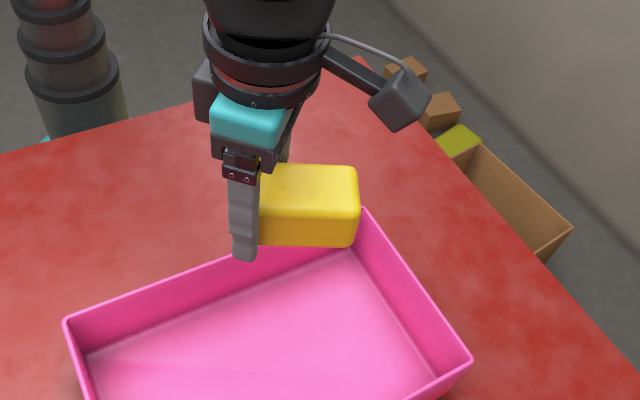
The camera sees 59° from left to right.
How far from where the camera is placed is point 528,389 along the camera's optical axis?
650 mm

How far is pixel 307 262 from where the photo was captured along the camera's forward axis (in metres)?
0.71

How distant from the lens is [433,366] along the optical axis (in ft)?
2.10

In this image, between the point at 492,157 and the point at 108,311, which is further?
the point at 492,157

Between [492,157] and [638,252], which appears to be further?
[638,252]

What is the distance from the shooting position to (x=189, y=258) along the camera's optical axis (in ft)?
2.32

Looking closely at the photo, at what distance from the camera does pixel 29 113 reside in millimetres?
1819

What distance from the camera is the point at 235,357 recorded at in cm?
62.2

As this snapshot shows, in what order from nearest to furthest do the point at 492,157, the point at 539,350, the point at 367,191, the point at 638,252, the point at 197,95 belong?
the point at 197,95, the point at 539,350, the point at 367,191, the point at 492,157, the point at 638,252

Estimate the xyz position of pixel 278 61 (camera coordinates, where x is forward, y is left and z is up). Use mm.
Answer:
(291, 22, 72)

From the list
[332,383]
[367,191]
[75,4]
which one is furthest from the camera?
[75,4]

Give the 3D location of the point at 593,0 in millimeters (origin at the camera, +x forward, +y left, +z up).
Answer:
(1586, -773, 564)

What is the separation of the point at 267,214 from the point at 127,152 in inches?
18.85

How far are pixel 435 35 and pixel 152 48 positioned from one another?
1096mm

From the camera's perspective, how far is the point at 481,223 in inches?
31.23

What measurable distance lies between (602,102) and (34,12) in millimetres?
1512

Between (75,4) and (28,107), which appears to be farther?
(28,107)

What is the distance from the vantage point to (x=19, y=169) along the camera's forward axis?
30.06 inches

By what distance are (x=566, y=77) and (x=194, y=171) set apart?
1.39 meters

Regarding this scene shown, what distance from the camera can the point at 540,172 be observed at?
75.06 inches

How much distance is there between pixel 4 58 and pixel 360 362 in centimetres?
188.2

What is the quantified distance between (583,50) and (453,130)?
0.46m

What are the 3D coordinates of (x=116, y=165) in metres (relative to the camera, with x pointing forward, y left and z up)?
(0.786, 0.285, 0.048)
